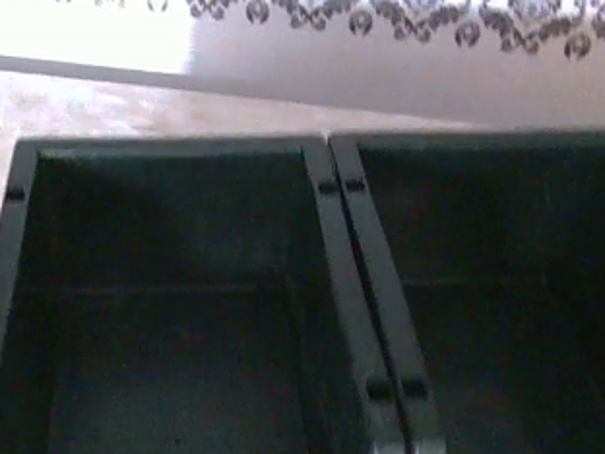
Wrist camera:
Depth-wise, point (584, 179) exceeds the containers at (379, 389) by 11.0 cm.
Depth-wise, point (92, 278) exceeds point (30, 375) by 7.9 cm.
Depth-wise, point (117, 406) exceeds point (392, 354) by 6.6 cm.
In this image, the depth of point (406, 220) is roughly 33.0 cm.
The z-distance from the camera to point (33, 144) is 28.3 cm.
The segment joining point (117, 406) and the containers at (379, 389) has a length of 12.1 cm.
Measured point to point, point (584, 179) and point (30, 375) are 23.0 cm apart.
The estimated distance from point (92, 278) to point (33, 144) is 7.1 cm.
